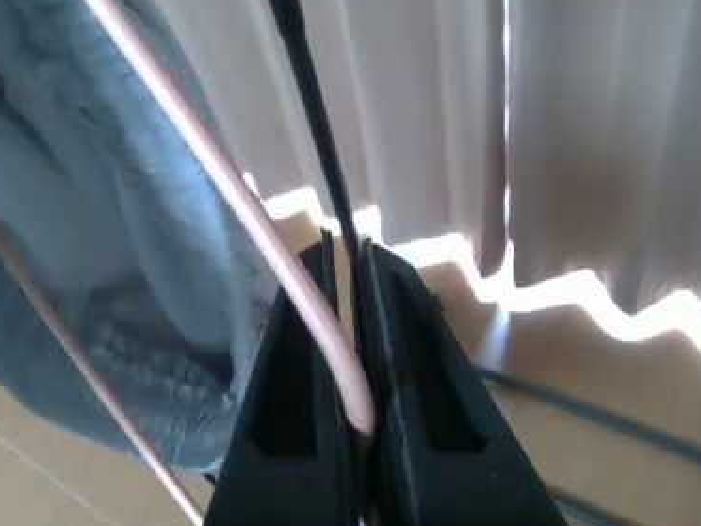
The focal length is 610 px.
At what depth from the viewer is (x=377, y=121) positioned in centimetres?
102.2

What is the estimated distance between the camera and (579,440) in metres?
1.02

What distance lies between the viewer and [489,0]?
0.74m

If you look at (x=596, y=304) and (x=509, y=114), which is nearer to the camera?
(x=509, y=114)

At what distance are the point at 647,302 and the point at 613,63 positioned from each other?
0.48 meters

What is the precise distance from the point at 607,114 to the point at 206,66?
0.70m

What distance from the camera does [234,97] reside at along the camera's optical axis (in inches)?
45.95

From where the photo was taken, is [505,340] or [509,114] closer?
[509,114]

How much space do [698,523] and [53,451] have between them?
1179 mm

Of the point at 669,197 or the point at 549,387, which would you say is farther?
the point at 549,387

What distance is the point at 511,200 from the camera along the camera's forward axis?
3.322 ft

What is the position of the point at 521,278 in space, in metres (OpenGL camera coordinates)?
(0.315, -0.030, -1.162)

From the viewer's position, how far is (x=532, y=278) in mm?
1155

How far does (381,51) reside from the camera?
3.000 ft

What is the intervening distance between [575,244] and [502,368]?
25.7 cm

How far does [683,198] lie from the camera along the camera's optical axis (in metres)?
0.87

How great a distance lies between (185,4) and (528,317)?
32.52 inches

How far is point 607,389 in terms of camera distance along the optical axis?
1.06m

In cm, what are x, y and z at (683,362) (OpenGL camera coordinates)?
(55.5, -16.9, -105.3)

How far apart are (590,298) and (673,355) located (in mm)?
160

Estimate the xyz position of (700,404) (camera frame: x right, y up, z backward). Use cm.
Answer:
(56.0, -22.8, -100.8)
